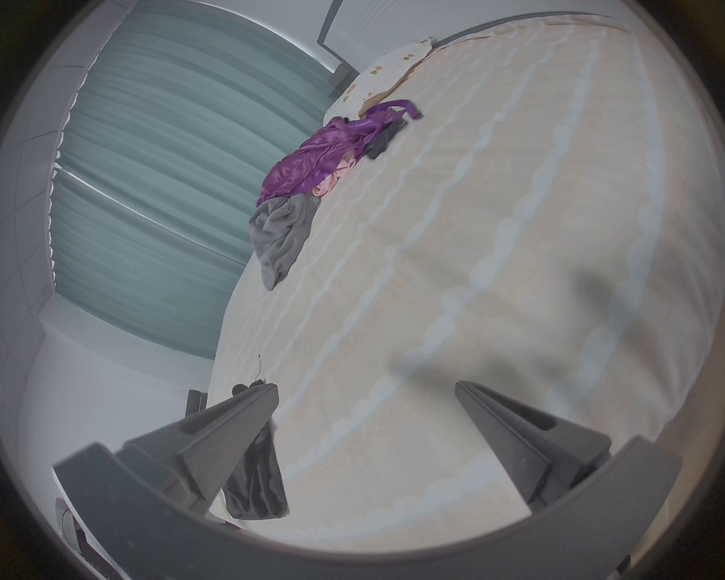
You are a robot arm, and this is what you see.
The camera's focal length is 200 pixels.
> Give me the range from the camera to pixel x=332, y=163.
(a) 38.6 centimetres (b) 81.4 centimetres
a
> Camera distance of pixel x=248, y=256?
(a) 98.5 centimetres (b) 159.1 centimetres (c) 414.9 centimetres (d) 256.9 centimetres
b
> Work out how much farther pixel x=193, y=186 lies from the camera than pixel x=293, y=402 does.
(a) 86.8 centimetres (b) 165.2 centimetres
a
